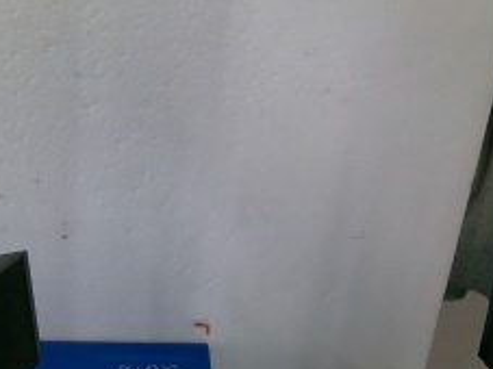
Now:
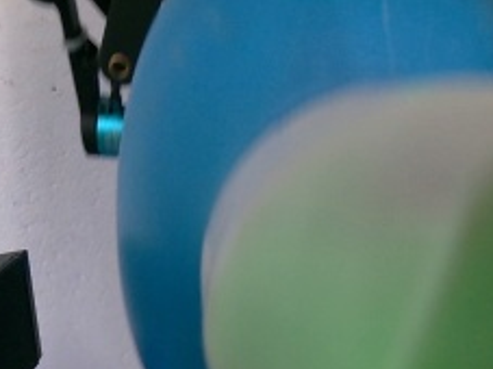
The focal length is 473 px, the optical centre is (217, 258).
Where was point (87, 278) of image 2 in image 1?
[153, 179]
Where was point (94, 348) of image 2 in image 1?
[152, 262]
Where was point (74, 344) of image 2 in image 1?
[130, 255]
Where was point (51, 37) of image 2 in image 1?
out of view
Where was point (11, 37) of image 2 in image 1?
out of view
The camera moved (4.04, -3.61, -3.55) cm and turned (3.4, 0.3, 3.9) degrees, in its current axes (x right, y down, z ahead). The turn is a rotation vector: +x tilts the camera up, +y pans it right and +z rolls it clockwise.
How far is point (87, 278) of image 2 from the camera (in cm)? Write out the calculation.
In image 1: (153, 179)
Lens distortion: small
Corrected for the turn = (153, 179) rotated by (-3.4, -0.3, -3.9) degrees = (147, 212)
Parallax in y = 212 - 278 = -66 px
Pixels from centre = 212 - 258 = -46 px
Depth = (focal length · move down - pixels from centre · move ahead) / parallax = (473 · (-3.61) - (-46) · (-3.55)) / (-66) = (-1707.53 - 163.3) / (-66) = -1870.83 / (-66) = 28.3 cm
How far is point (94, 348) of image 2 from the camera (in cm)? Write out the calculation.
In image 1: (152, 262)
Lens distortion: small
Corrected for the turn = (152, 262) rotated by (-3.4, -0.3, -3.9) degrees = (151, 295)
Parallax in x = 151 - 94 = 57 px
Pixels from centre = 151 - 217 = -66 px
Depth = (focal length · move right - pixels from centre · move ahead) / parallax = (473 · 4.04 - (-66) · (-3.55)) / 57 = (1910.92 - 234.3) / 57 = 1676.62 / 57 = 29.4 cm
